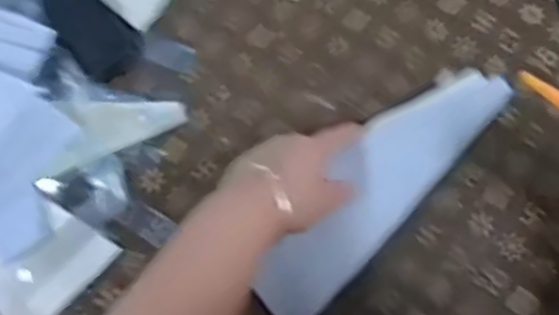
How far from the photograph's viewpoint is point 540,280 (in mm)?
559

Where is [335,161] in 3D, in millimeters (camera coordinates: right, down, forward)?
(47, 4, 561)

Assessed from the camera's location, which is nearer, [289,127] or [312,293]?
[312,293]

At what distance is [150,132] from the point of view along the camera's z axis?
1.982 feet

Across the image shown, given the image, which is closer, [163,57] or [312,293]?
[312,293]

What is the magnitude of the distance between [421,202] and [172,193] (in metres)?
0.219

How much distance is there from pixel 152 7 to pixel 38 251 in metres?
0.248

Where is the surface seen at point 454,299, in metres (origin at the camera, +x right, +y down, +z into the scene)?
(0.148, 0.119, 0.558)

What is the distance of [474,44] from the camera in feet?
2.025

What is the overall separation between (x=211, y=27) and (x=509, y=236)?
0.331m

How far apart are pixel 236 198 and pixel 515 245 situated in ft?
0.862

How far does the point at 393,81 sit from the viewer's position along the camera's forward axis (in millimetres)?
612

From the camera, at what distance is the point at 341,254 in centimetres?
55.5

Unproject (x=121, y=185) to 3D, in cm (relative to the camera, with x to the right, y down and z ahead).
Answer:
(-13.9, 2.4, 58.8)

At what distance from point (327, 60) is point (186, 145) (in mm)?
153

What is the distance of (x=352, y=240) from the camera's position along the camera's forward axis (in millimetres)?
560

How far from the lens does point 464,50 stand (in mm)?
615

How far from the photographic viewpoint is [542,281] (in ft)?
1.835

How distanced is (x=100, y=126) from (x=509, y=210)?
36.9 centimetres

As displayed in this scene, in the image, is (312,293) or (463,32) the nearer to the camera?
(312,293)

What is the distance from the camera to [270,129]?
60.3cm
